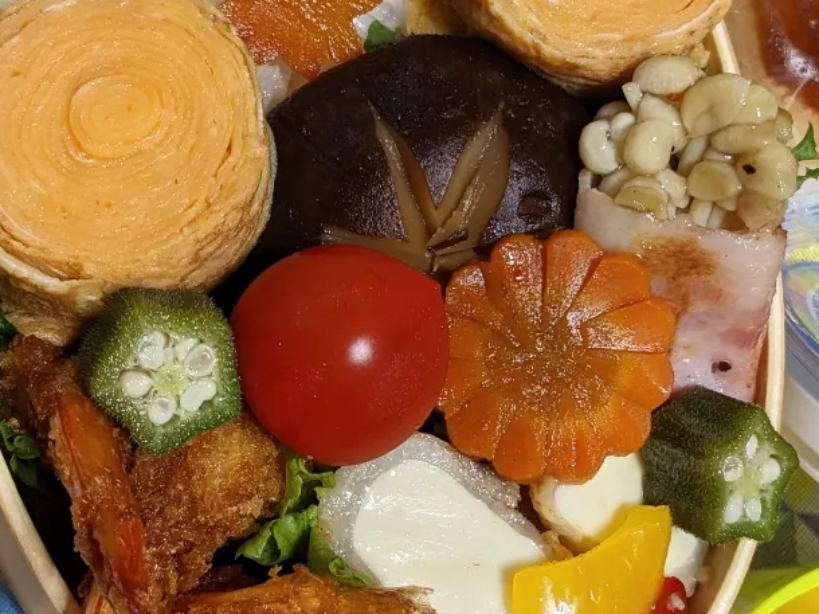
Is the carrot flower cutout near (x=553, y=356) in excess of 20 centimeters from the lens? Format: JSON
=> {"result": true}
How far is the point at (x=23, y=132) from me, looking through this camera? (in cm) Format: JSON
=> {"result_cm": 25}
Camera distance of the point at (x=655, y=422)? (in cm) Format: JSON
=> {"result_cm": 28}
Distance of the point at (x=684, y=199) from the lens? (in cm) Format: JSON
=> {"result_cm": 28}
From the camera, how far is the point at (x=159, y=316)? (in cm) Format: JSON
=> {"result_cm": 25}
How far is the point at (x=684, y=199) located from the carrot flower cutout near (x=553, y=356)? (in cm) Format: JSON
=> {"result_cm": 3}
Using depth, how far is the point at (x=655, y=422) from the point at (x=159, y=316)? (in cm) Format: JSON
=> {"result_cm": 8}
